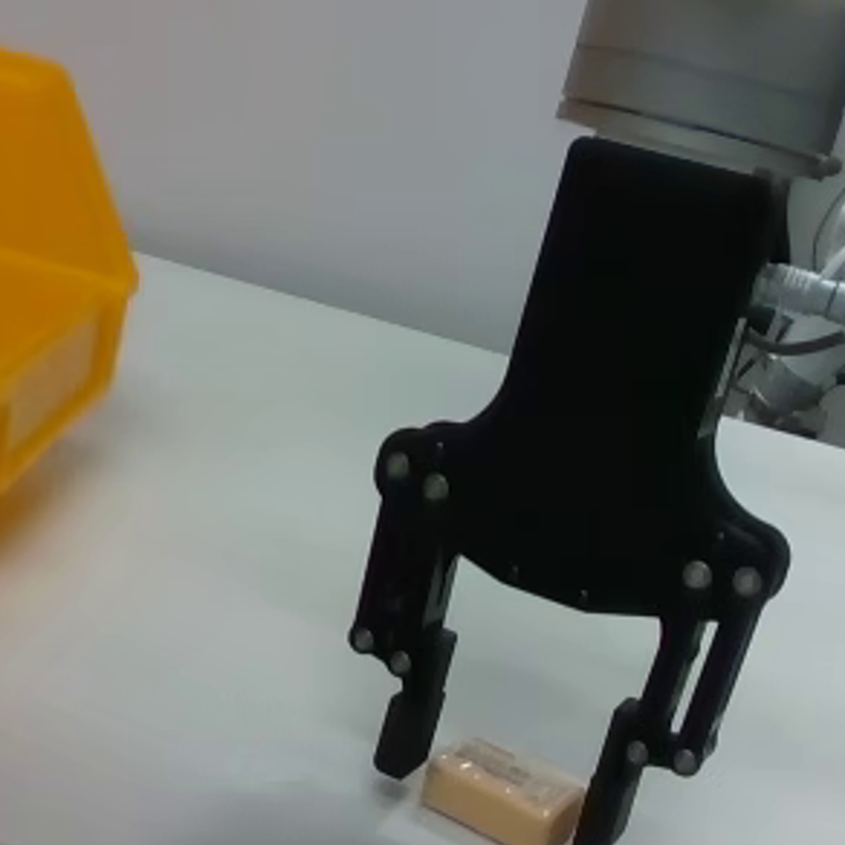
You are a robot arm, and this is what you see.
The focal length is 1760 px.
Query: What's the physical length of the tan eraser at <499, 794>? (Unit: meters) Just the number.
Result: 0.036
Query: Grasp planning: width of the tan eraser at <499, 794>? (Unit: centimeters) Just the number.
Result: 2.1
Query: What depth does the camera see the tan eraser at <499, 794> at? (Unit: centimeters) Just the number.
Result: 39.9
